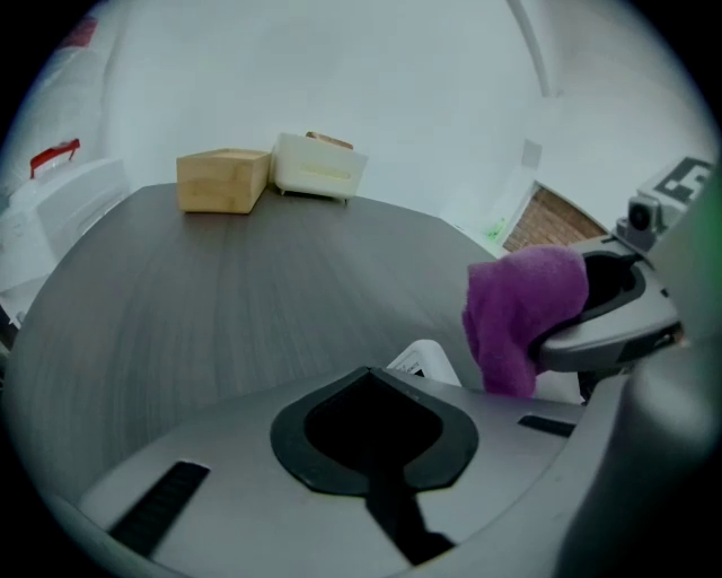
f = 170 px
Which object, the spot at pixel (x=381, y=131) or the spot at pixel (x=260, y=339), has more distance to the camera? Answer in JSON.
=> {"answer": "spot at pixel (x=381, y=131)"}
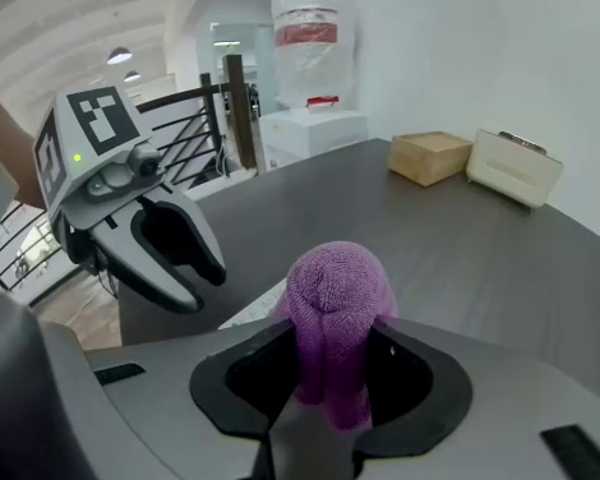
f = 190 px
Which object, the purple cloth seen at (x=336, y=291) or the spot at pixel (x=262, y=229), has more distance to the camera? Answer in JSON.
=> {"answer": "spot at pixel (x=262, y=229)"}
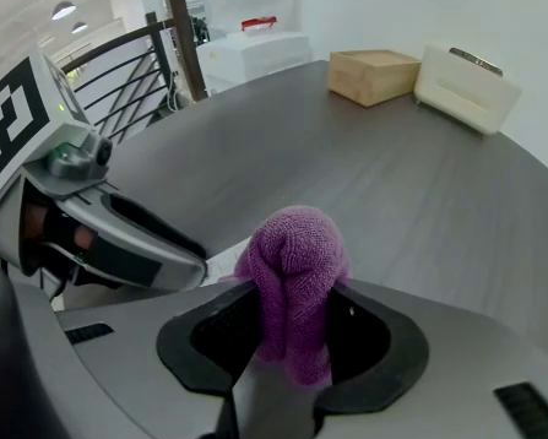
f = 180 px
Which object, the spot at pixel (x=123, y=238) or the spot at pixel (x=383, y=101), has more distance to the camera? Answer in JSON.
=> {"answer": "spot at pixel (x=383, y=101)"}
